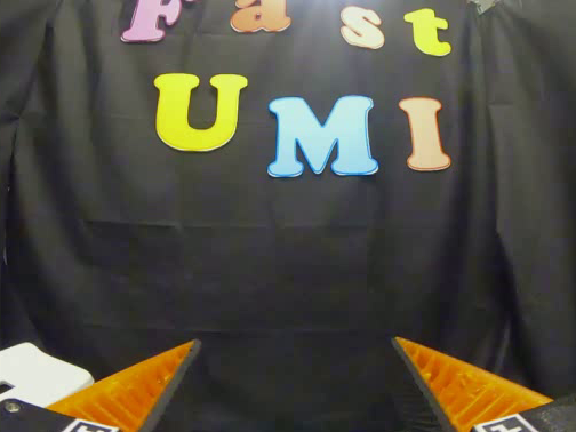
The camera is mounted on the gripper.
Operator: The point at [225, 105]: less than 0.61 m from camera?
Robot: no
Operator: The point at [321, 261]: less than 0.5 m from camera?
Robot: no
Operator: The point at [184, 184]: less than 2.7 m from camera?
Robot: yes
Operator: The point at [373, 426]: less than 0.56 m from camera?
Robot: no
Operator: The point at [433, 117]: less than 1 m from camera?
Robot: no
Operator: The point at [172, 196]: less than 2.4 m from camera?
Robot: yes
